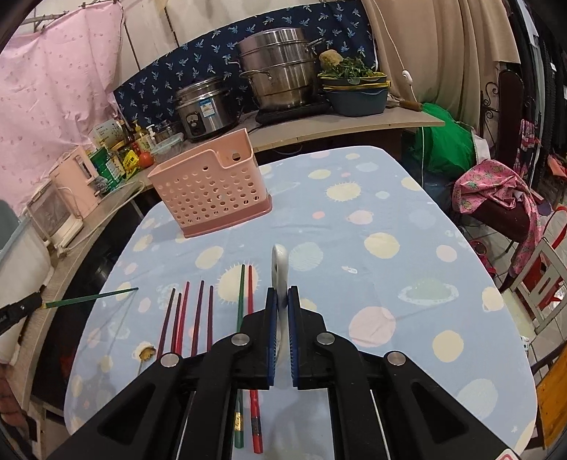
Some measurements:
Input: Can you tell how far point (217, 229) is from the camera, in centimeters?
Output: 41.0 centimeters
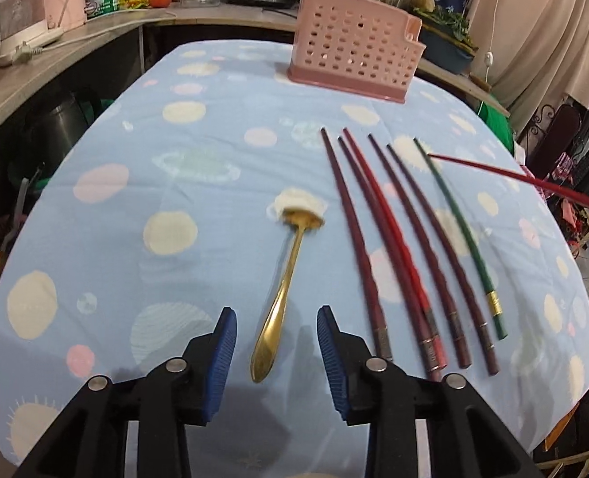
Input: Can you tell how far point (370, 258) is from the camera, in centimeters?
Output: 17.8 centimeters
